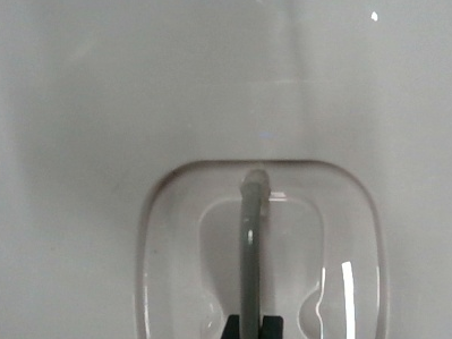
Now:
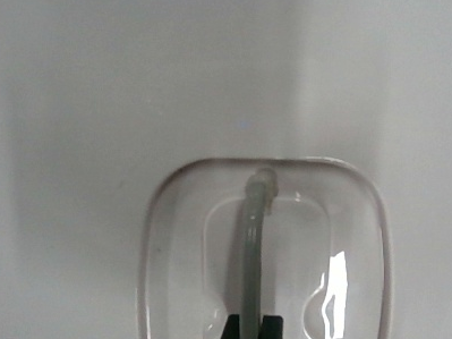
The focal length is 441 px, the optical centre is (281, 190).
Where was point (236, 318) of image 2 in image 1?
on the gripper
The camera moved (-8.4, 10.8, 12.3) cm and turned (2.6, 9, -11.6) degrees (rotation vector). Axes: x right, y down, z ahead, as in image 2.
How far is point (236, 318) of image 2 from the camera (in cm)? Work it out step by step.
Match in image 1: it moves with the camera, so can't triangulate
Depth by eye ≈ 15.7 cm
